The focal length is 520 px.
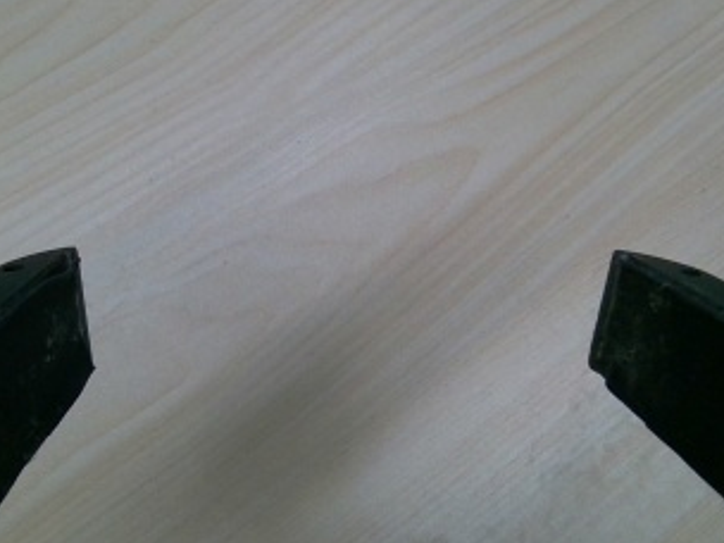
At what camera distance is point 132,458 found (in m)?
0.15

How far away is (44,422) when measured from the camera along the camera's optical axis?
0.244ft

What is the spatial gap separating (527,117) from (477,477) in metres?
0.13

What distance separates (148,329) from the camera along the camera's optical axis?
0.523ft

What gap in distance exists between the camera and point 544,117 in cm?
19.8

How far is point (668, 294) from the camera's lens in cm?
8.4

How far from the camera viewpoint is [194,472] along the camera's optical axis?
15.2 cm

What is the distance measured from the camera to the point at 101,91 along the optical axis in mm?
176

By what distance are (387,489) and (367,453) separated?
1.2 centimetres

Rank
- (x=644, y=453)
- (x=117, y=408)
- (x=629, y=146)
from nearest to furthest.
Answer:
(x=117, y=408) → (x=644, y=453) → (x=629, y=146)

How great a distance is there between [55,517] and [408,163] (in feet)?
0.52

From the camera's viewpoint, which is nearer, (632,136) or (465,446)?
(465,446)

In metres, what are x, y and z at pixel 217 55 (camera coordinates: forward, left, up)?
(0.186, 0.054, 0.080)

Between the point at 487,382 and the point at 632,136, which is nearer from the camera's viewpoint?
the point at 487,382

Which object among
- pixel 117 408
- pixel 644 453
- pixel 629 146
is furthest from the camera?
pixel 629 146

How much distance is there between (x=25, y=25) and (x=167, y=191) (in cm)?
8.8

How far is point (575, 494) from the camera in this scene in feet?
0.55

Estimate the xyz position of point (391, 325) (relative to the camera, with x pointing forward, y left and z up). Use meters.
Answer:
(0.171, -0.009, -0.017)

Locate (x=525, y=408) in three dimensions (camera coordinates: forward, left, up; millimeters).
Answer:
(171, -51, -44)

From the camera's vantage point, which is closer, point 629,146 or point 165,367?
point 165,367

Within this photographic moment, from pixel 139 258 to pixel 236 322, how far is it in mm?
39

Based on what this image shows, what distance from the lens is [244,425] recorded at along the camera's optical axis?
157 mm

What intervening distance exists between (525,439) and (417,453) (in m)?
0.03
